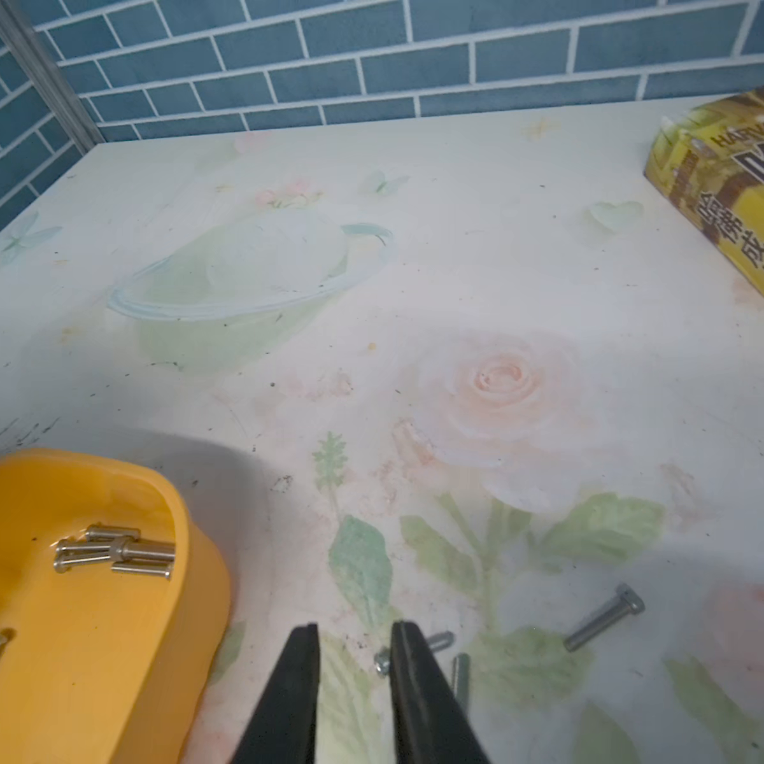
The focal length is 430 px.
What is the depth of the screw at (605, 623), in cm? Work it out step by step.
Physical size: about 3.1 cm
Opposite edges: (583, 646), (636, 593)
Size in pixels = sqrt((636 - 583)^2 + (646 - 593)^2) = 75 px
Depth = focal length * physical size / size in pixels = 430 * 3.1 / 75 = 17.8 cm
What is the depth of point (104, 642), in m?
0.229
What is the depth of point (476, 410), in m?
0.252
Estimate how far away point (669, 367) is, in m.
0.239
